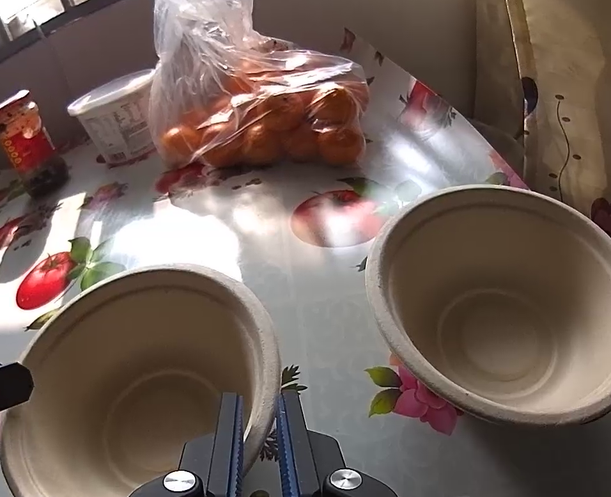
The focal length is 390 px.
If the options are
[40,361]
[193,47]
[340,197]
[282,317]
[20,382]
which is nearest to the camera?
[20,382]

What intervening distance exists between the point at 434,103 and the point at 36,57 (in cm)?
61.8

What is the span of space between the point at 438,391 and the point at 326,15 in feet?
1.828

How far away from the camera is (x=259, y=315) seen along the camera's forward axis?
145 mm

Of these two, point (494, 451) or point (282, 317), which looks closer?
point (494, 451)

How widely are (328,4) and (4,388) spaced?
1.942 feet

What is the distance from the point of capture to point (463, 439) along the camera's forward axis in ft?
0.478

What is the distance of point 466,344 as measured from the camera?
7.05 inches

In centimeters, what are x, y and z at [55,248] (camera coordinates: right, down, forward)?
(-23.1, -0.6, 31.2)

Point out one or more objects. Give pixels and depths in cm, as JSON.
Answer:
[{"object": "beige paper bowl", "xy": [140, 379], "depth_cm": 18.0}]

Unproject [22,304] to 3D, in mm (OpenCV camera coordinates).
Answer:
(-233, 40, 260)

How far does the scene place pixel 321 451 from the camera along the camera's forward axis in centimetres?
8.7

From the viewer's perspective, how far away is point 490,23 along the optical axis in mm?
467

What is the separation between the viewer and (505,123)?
544mm

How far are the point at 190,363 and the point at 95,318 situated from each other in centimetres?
5.5

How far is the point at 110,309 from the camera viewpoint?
0.177m

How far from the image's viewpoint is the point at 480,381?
164mm

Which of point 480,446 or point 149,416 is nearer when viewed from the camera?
point 480,446
